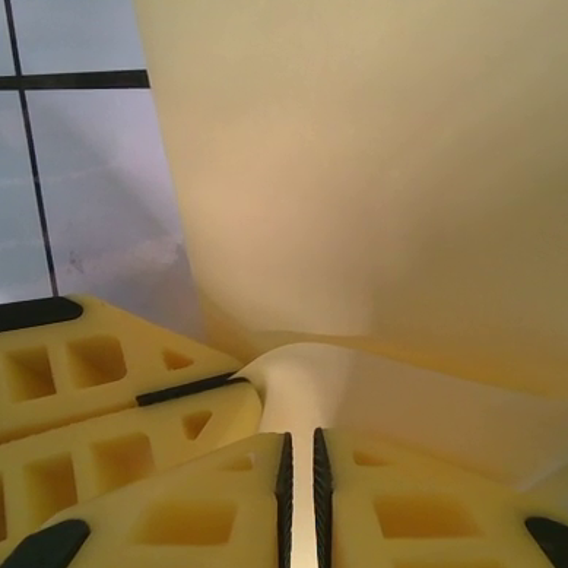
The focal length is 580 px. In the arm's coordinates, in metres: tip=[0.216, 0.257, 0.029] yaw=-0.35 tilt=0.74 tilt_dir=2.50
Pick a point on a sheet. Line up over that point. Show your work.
Sheet: at (453, 110)
Going straight down, the gripper lands at: (361, 418)
Offset right in the image ~ 0.014 m
Offset up in the image ~ 0.054 m
Image right, in the arm's axes = (cos(yaw), sin(yaw)) = (cos(-0.35), sin(-0.35)) = (0.939, -0.343)
Image up, in the arm's axes = (-sin(yaw), cos(yaw)) = (0.343, 0.939)
Move = offset right * image right + offset up * image up = 0.014 * (0.939, -0.343) + 0.054 * (0.343, 0.939) = (0.032, 0.046) m
Target = tip + move = (0.216, 0.257) + (0.032, 0.046) = (0.248, 0.303) m
Length of the move = sqrt(0.032**2 + 0.046**2) = 0.056 m
Lined up already (within 0.02 m)? 0.056 >= 0.02, so no
